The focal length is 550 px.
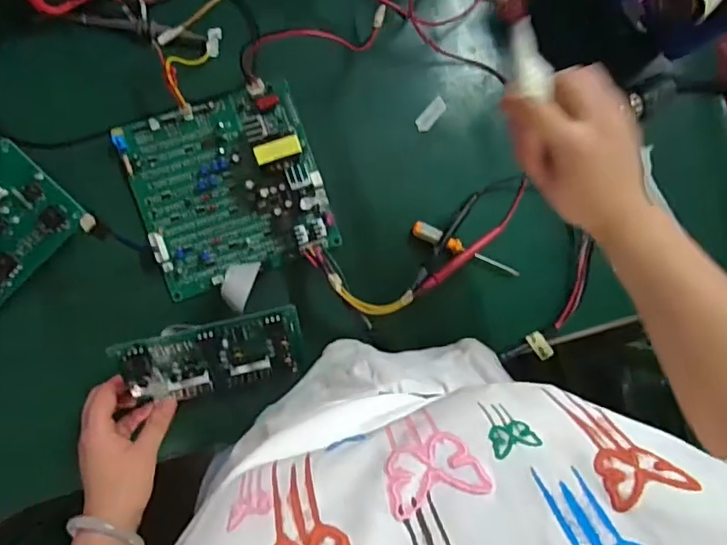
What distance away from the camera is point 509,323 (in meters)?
0.62

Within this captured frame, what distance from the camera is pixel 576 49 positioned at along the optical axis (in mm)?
670

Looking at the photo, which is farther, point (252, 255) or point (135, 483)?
point (252, 255)

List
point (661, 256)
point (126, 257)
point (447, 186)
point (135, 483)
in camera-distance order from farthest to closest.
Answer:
point (447, 186) → point (126, 257) → point (135, 483) → point (661, 256)

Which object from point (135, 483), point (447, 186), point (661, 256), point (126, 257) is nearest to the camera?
point (661, 256)

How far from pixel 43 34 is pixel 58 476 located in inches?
17.40

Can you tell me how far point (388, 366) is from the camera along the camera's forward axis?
0.48 m

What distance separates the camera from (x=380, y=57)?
591mm

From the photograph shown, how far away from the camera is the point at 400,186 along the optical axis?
0.59 m

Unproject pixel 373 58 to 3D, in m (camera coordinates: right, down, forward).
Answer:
(0.011, -0.227, 0.589)

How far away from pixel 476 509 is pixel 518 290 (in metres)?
0.42

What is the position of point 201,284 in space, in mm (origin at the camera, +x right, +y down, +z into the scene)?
(-162, 12, 554)

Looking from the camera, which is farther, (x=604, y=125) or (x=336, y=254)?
(x=336, y=254)

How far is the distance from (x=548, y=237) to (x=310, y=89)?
307mm

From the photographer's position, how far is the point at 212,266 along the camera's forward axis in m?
0.56

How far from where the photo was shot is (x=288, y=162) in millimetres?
528

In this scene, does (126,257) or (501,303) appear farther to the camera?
(501,303)

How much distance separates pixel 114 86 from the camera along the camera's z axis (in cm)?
55.3

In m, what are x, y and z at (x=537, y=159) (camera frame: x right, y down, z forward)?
(0.136, -0.089, 0.432)

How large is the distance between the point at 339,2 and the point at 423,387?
40.3 cm

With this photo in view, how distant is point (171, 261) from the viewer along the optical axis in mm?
547

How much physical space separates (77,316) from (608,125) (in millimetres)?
507

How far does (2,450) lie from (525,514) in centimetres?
56.2
